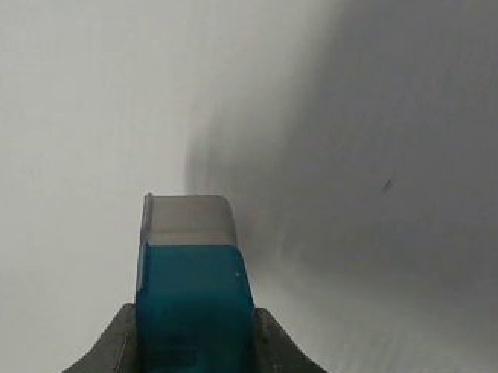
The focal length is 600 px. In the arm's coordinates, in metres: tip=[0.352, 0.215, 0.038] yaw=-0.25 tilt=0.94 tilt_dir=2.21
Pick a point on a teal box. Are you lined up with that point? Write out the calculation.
Teal box: pixel (195, 338)
Where the gripper would land if lowered straight down: (261, 291)
Offset right in the image ≈ 0.023 m (measured in the arm's xy plane; from this camera angle, the point appears left of the landing spot)
Offset up in the image ≈ 0.011 m (measured in the arm's xy plane; from this camera angle, the point appears below the landing spot)
Image right, in the arm's axes = (cos(yaw), sin(yaw)) = (cos(-0.25), sin(-0.25)) = (0.969, -0.247)
Image up, in the arm's axes = (-sin(yaw), cos(yaw)) = (0.247, 0.969)
Move = offset right × image right + offset up × image up = 0.023 × (0.969, -0.247) + 0.011 × (0.247, 0.969) = (0.025, 0.005) m
New position = tip + move = (0.352, 0.215) + (0.025, 0.005) = (0.377, 0.220) m
Length of the move = √(0.025² + 0.005²) = 0.025 m
Lined up (within 0.02 m)? 0.025 ≥ 0.02, so no
